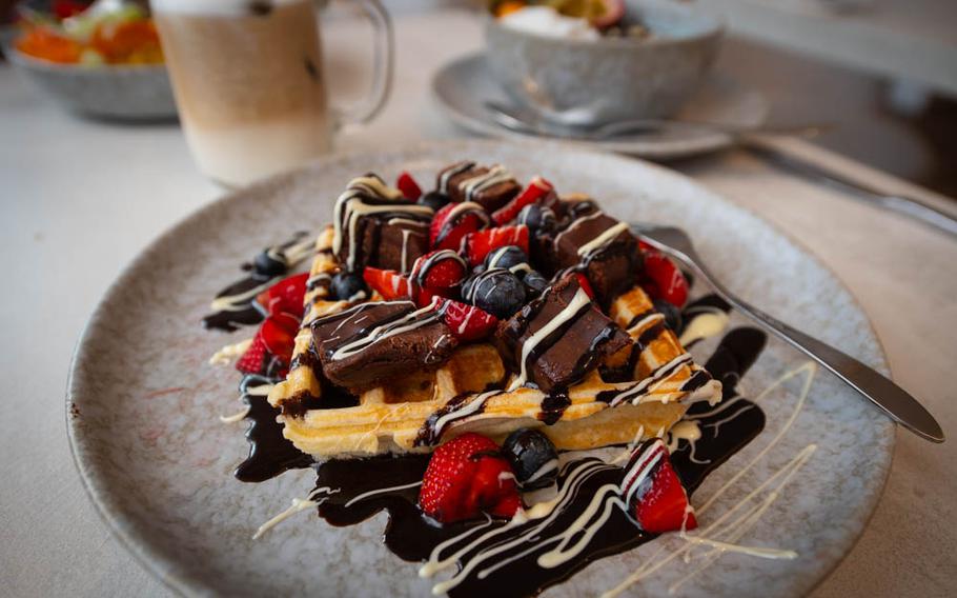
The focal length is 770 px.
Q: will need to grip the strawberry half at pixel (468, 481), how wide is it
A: Around 2.6 cm
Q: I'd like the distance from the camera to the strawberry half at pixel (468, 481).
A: Around 21.2 cm
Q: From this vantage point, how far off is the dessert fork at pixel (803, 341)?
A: Around 25.1 cm
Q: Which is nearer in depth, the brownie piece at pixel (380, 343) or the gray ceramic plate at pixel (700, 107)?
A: The brownie piece
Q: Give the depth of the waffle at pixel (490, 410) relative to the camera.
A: Around 22.7 cm
